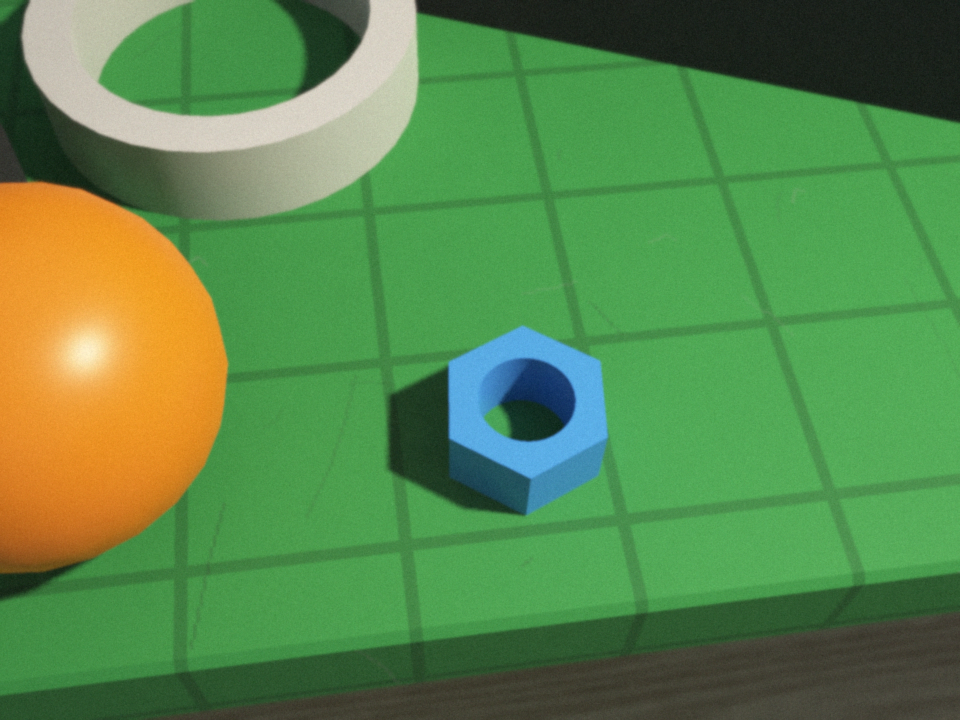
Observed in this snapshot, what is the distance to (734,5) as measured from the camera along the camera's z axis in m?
0.289

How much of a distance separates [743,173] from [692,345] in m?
0.058

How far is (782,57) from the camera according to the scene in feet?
0.976

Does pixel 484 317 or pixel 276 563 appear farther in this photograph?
pixel 484 317

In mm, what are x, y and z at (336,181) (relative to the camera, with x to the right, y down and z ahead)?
(-36, -45, 278)

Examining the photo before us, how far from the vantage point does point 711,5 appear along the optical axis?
29.0 cm

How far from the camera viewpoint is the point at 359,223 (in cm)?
27.5

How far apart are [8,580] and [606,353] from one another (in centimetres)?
13.7

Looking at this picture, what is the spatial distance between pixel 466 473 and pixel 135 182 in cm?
11.2

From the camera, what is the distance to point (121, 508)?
191 millimetres

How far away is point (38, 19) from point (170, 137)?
5.7 cm

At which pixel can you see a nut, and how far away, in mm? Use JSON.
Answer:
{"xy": [534, 380], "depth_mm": 240}

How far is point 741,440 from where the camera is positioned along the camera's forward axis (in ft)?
0.796

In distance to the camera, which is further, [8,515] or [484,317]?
[484,317]

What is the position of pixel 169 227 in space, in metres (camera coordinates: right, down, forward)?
(-0.077, -0.033, 0.273)

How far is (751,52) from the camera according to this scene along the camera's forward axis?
0.299 m

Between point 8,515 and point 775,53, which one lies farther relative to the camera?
point 775,53

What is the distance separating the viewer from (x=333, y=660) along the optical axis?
0.220 meters
